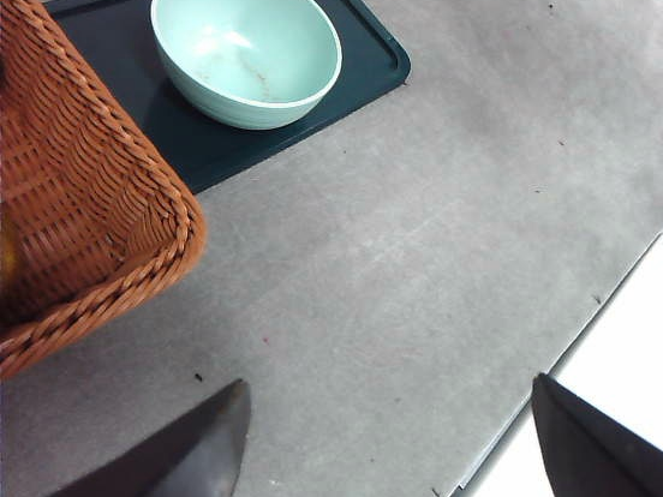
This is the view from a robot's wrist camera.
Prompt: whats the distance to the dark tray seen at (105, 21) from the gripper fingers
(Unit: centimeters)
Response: 38.1 centimetres.

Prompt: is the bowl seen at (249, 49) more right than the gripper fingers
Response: No.

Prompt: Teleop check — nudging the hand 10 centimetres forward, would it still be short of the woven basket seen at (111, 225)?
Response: Yes.

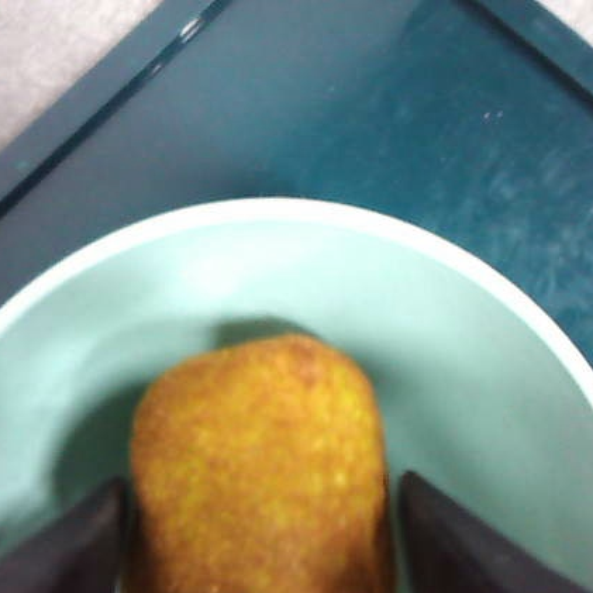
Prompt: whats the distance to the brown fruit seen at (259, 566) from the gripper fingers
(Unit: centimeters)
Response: 2.1 centimetres.

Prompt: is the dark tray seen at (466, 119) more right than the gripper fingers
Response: Yes.

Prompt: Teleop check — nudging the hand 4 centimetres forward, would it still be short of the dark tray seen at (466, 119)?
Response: Yes.

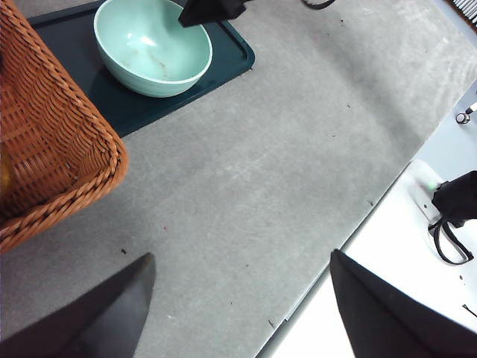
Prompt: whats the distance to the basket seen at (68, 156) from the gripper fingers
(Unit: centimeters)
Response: 24.9 centimetres.

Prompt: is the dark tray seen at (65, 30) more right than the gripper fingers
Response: No.

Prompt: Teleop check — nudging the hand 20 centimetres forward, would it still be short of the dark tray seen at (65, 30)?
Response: Yes.

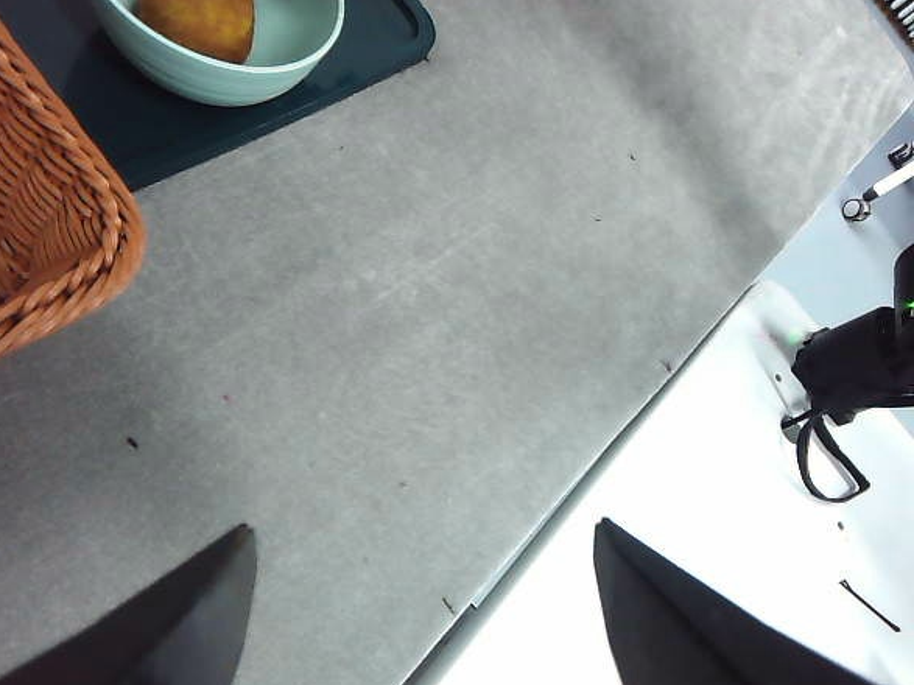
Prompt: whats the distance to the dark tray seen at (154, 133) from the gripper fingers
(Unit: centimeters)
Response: 29.4 centimetres.

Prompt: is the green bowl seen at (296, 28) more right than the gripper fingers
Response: No.

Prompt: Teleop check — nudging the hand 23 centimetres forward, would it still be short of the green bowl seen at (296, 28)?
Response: Yes.

